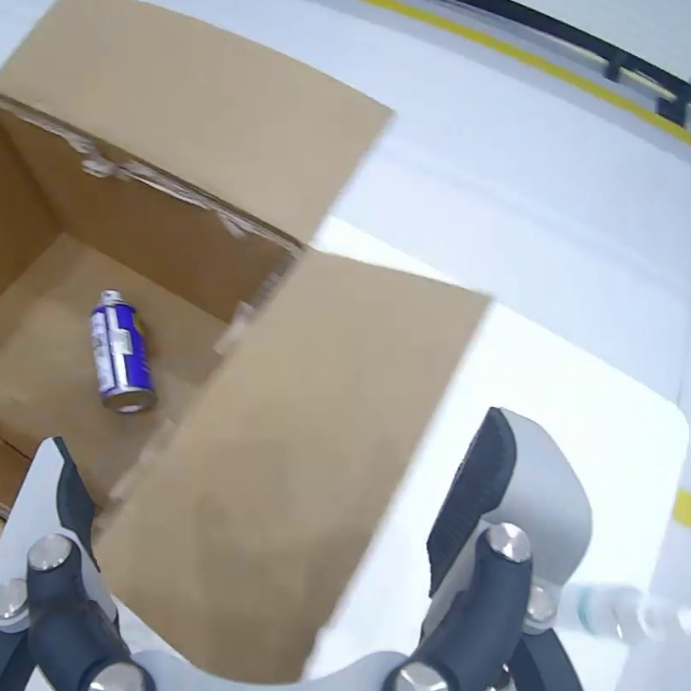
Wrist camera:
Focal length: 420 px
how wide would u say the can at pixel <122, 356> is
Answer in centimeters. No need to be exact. roughly 4 cm
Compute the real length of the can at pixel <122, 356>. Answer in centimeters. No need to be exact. roughly 12 cm
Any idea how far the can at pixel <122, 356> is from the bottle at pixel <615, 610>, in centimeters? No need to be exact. roughly 42 cm
